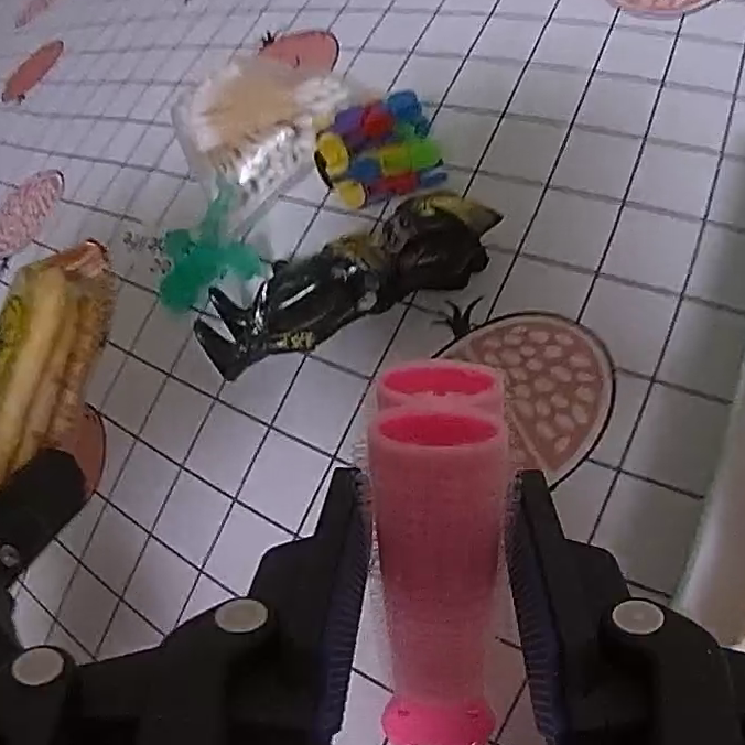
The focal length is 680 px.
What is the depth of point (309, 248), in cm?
25.7
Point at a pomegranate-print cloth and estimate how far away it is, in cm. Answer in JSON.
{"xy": [639, 86], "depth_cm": 23.8}
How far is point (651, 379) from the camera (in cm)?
19.0
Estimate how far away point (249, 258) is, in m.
0.247
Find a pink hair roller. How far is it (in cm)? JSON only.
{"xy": [435, 549], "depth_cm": 10.7}
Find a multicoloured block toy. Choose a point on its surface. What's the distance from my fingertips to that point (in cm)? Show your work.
Where the fingertips would meet: at (434, 493), depth ≈ 12.9 cm
Multicoloured block toy: at (380, 158), depth ≈ 22.8 cm
Ahead = object depth − fingertip depth = 22.8 − 12.9 = 9.9 cm
Right of the fingertips ≈ -1.8 cm
Down from the fingertips ≈ -8.7 cm
Total distance = √(ahead² + right² + down²) = √(9.9² + (-1.8)² + (-8.7)²) = 13.3 cm
